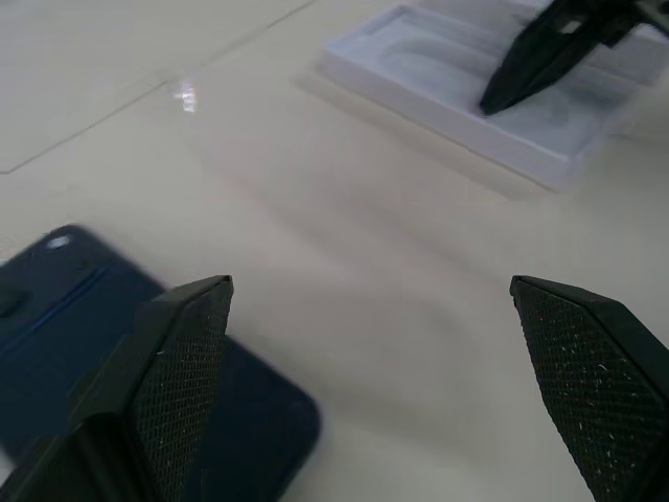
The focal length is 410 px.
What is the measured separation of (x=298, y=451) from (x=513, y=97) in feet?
0.700

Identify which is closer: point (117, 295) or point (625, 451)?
point (625, 451)

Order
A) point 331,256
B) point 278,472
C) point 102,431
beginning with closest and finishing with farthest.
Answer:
1. point 102,431
2. point 278,472
3. point 331,256

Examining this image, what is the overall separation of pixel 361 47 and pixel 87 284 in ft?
0.753

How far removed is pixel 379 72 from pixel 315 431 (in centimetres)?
20.5

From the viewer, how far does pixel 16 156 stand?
232mm

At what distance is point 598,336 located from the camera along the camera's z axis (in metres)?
0.071

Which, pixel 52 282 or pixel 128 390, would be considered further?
pixel 52 282

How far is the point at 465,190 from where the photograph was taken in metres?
0.221

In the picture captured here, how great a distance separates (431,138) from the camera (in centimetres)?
24.4

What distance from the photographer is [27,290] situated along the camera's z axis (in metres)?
0.167

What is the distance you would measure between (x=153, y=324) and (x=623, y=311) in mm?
84

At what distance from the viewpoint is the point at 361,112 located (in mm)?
259

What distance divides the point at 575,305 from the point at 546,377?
0.019 m

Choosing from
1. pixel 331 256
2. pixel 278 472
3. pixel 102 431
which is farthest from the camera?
pixel 331 256

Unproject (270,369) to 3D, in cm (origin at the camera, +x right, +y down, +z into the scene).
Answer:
(-2.3, 4.1, 14.3)

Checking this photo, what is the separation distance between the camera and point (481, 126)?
0.732ft

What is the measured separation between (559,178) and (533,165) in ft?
0.048

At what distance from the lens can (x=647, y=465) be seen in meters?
0.061

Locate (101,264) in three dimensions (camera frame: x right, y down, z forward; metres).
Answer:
(-0.100, 0.005, 0.175)

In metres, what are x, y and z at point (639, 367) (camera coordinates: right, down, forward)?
(0.046, 0.018, 0.062)

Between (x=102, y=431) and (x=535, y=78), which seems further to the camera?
(x=535, y=78)

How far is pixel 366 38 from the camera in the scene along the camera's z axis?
29.2cm
